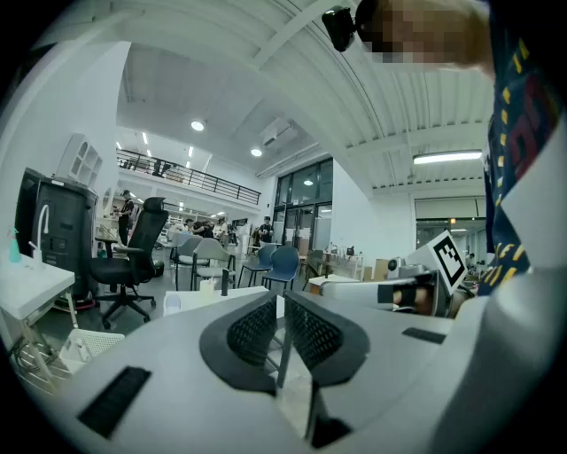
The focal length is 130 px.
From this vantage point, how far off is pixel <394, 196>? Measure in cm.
288.7 cm.

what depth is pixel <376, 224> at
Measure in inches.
124.5 in.

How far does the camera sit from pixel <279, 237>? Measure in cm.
631.9 cm.

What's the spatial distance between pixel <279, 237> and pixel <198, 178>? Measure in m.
4.853 m.

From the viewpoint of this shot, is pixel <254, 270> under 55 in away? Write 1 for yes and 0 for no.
0

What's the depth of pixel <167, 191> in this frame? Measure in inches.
179.9 in.

